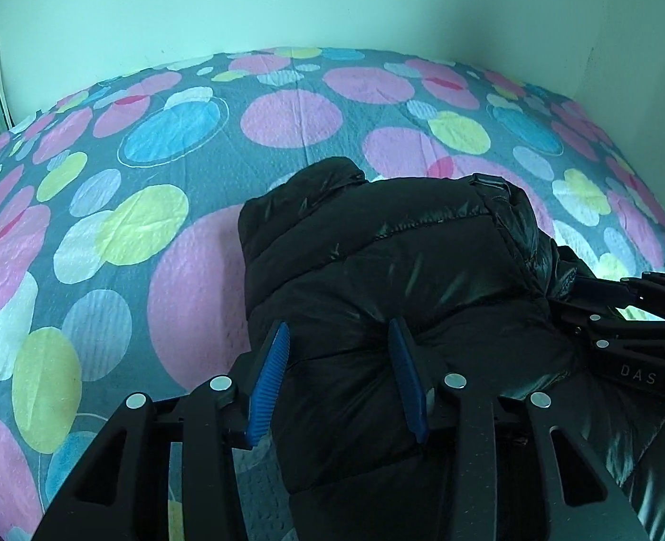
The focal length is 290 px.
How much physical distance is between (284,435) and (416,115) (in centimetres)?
41.0

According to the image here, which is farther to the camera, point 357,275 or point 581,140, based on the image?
point 581,140

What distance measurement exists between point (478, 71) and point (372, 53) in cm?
28.4

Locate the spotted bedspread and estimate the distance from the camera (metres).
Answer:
(150, 215), 0.237 metres

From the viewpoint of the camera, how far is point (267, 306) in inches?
5.31

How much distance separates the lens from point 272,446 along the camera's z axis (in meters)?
0.144

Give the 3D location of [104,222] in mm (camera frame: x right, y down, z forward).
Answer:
(-230, -45, 228)

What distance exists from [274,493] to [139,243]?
0.220 metres

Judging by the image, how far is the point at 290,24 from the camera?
1.555ft

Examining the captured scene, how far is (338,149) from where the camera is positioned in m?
0.308

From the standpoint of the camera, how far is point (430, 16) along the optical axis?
46.9cm

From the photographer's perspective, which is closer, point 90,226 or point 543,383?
point 543,383

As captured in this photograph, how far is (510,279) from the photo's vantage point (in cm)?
11.3

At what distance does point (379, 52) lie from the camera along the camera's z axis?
1.720 ft

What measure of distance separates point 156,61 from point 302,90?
1.474ft

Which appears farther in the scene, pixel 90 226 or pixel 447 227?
pixel 90 226

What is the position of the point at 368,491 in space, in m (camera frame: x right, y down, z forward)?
(0.011, 0.073, 0.076)

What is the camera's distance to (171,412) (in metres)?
0.069
